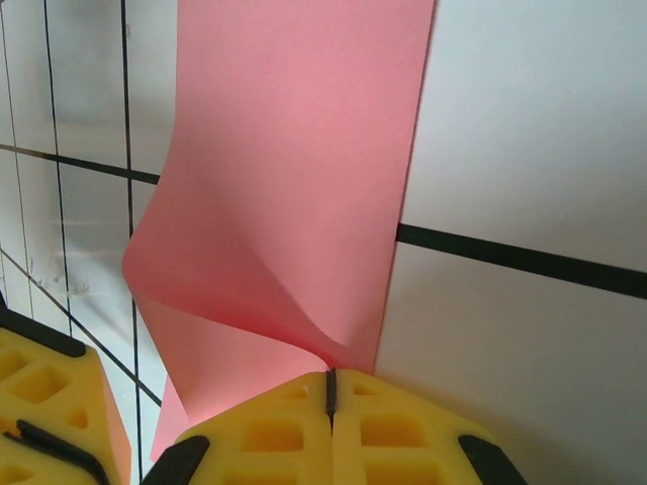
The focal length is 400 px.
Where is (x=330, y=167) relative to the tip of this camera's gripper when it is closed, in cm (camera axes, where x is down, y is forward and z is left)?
(-5.3, 0.3, 0.0)

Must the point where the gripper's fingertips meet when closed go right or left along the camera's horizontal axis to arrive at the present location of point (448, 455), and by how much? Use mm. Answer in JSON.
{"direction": "right", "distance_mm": 16}

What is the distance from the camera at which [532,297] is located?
6.9 cm

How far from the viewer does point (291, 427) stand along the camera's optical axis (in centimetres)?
7.1

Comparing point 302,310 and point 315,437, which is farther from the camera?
point 302,310

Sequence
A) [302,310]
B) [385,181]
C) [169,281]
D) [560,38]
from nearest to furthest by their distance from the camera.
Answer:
[560,38] → [385,181] → [302,310] → [169,281]

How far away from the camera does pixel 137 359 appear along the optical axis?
7.46 inches

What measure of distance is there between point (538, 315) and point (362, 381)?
0.036 metres

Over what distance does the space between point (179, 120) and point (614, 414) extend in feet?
0.463

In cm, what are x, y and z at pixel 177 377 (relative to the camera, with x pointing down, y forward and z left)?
(5.1, 15.4, 5.6)

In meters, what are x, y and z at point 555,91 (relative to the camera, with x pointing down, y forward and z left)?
(-0.025, 0.063, -0.037)

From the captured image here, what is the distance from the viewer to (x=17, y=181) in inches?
12.03

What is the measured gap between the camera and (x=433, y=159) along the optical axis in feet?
0.256

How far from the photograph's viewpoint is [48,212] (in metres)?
0.262

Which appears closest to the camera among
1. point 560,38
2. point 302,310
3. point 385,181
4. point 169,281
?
point 560,38

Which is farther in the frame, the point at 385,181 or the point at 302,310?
the point at 302,310

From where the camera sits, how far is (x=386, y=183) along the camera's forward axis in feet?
0.282

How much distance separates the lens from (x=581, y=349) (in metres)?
0.065

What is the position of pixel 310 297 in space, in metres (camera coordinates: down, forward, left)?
(0.013, 0.105, 0.003)

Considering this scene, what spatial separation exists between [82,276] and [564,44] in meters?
0.248

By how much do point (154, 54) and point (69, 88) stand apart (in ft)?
0.309

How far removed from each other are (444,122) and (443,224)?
0.019 m

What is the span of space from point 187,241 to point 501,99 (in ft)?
0.359

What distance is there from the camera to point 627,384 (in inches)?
2.42

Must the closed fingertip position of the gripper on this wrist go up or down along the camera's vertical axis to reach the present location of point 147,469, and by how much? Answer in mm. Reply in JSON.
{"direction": "down", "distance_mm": 78}

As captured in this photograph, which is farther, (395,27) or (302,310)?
(302,310)

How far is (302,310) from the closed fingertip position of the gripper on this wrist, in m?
0.024
